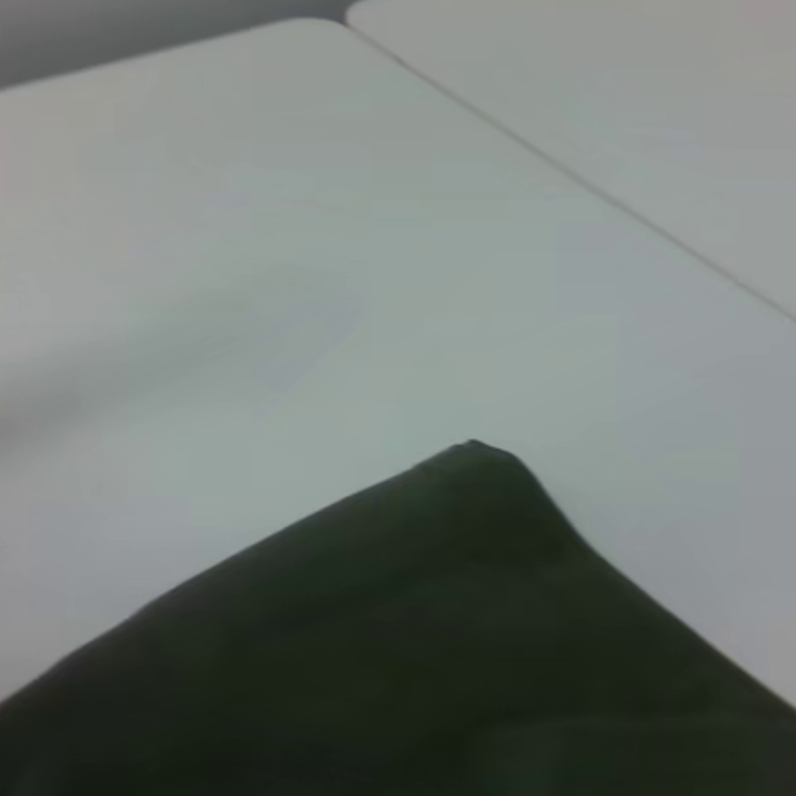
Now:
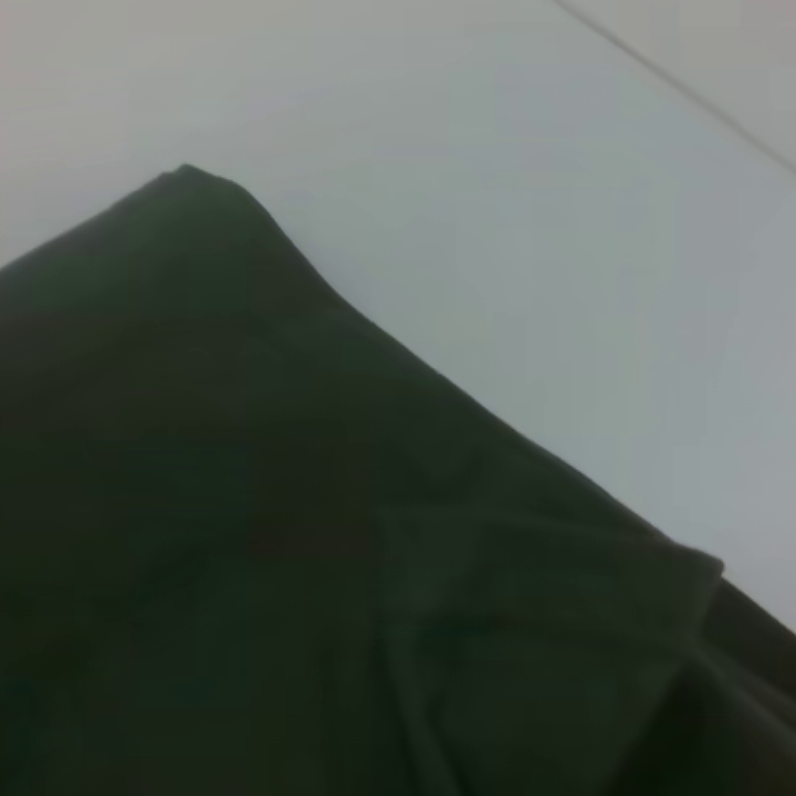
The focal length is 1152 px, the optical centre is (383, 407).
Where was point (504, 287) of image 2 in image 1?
[756, 550]
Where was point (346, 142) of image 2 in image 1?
[618, 425]
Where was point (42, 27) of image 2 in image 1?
[381, 334]
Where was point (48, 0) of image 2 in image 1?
[388, 315]
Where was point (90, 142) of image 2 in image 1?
[409, 418]
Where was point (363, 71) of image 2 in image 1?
[637, 370]
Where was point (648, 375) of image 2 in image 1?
out of view
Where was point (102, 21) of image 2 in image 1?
[427, 330]
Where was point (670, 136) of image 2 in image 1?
out of view
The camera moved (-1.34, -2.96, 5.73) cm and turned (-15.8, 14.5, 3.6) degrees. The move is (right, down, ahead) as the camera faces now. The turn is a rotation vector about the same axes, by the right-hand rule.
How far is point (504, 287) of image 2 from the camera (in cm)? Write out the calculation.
Match in image 1: (756, 550)
Lens distortion: small
With the camera's turn undone = (756, 550) rotated by (15.8, -14.5, -3.6) degrees = (450, 216)
Shift in y = 216 - 287 = -71 px
Pixels from centre = 216 - 407 = -191 px
Depth = (focal length * move down - pixels from centre * move ahead) / shift = (1152 * (-2.96) - (-191) * 5.73) / (-71) = (-3409.92 - (-1094.43)) / (-71) = -2315.49 / (-71) = 32.6 cm
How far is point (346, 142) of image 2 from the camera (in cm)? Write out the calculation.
Match in image 1: (618, 425)
Lens distortion: small
With the camera's turn undone = (618, 425) rotated by (15.8, -14.5, -3.6) degrees = (315, 96)
Shift in y = 96 - 142 = -46 px
Pixels from centre = 96 - 407 = -311 px
Depth = (focal length * move down - pixels from centre * move ahead) / shift = (1152 * (-2.96) - (-311) * 5.73) / (-46) = (-3409.92 - (-1782.03)) / (-46) = -1627.89 / (-46) = 35.4 cm
